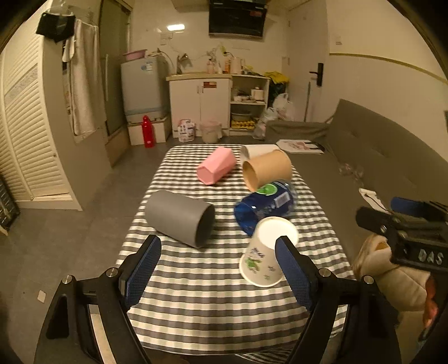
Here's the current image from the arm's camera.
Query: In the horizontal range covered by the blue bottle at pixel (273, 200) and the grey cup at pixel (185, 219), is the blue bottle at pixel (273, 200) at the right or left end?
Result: right
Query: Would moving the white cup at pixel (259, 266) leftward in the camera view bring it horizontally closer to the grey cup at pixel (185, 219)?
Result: yes
